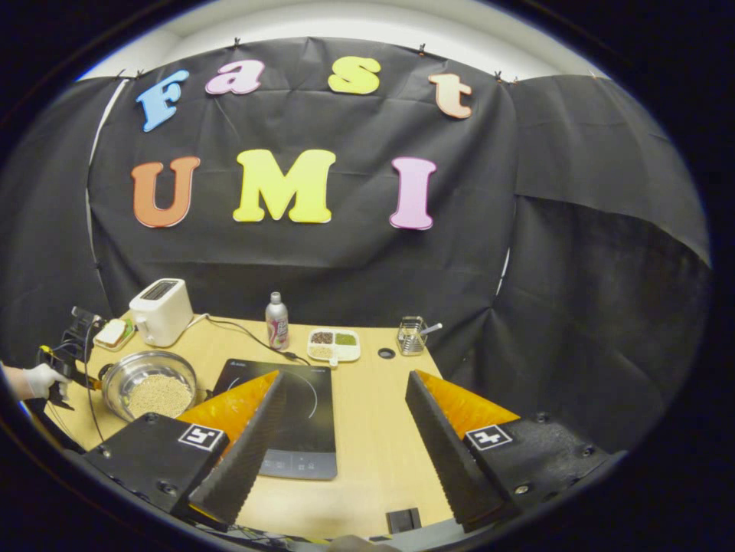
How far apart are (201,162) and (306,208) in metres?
0.432

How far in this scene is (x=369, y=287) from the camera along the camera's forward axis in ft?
2.855

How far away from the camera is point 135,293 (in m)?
0.680

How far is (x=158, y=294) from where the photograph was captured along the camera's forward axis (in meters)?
0.551

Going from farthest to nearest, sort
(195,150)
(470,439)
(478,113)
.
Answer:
(478,113) → (195,150) → (470,439)

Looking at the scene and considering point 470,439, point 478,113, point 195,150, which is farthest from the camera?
point 478,113

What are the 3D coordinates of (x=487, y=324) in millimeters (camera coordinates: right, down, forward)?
(528, 235, 972)

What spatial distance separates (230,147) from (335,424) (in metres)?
0.954

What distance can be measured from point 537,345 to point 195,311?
127.5cm

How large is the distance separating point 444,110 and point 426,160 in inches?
11.28

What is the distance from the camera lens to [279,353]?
0.651 meters

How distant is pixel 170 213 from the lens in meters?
0.640

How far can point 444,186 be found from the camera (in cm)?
78.1

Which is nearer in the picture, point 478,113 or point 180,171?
point 180,171

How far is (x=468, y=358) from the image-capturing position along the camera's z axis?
1.046 metres

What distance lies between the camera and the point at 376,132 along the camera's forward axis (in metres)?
0.700

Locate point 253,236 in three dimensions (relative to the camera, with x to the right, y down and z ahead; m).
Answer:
(-0.370, -0.150, 0.740)

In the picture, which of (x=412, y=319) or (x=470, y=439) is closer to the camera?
(x=470, y=439)

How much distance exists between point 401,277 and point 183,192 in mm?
858

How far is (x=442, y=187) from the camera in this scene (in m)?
0.780

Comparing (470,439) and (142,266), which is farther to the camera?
(142,266)

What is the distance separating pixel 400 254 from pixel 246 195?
0.563 metres

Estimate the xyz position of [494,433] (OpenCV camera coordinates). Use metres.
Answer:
(0.051, 0.067, 0.067)
